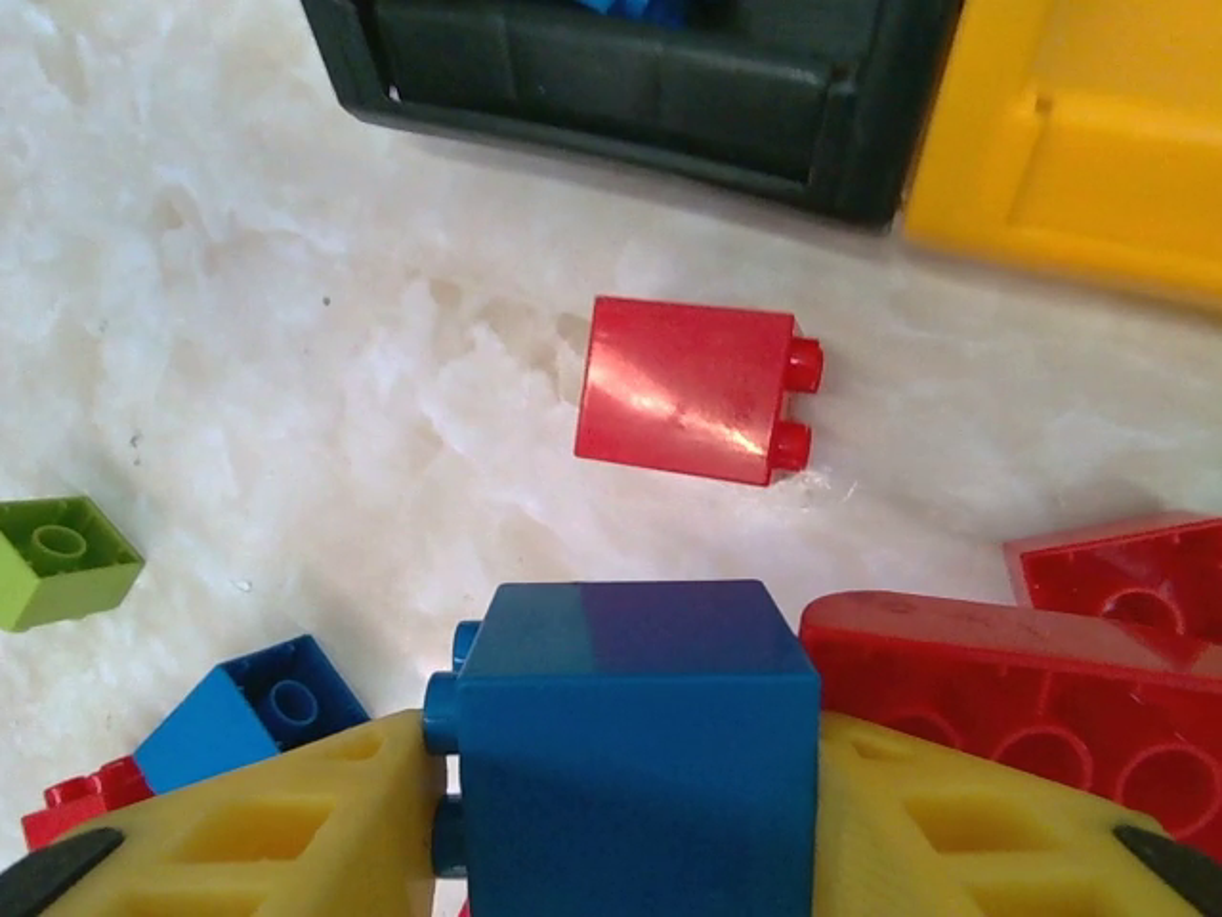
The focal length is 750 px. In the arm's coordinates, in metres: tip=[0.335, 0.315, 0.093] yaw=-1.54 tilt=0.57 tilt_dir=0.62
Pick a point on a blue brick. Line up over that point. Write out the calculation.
Blue brick: at (621, 671)
Spot straight below the gripper: (616, 750)
Gap right in the image ≈ 0.006 m
Gap up in the image ≈ 0.014 m
Image right, in the arm's axes = (cos(yaw), sin(yaw)) = (cos(-1.54), sin(-1.54)) = (0.031, -1.000)
Image up, in the arm's axes = (-sin(yaw), cos(yaw)) = (1.000, 0.031)
Move = gap right × image right + gap up × image up = 0.006 × (0.031, -1.000) + 0.014 × (1.000, 0.031) = (0.014, -0.006) m
Target = tip + move = (0.335, 0.315) + (0.014, -0.006) = (0.349, 0.309) m
Distance to move = √(0.014² + (-0.006)²) = 0.015 m
Lined up before moving (within 0.02 m)? 0.015 < 0.02, so yes
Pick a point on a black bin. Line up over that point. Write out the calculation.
Black bin: at (631, 96)
Spot straight below the gripper: (616, 750)
Gap right in the image ≈ -0.010 m
Gap up in the image ≈ 0.103 m
Image right, in the arm's axes = (cos(yaw), sin(yaw)) = (cos(-1.54), sin(-1.54)) = (0.031, -1.000)
Image up, in the arm's axes = (-sin(yaw), cos(yaw)) = (1.000, 0.031)
Move = gap right × image right + gap up × image up = -0.010 × (0.031, -1.000) + 0.103 × (1.000, 0.031) = (0.103, 0.013) m
Target = tip + move = (0.335, 0.315) + (0.103, 0.013) = (0.438, 0.328) m
Distance to move = √(0.103² + 0.013²) = 0.104 m
Lined up before moving (within 0.02 m)? 0.104 ≥ 0.02, so no
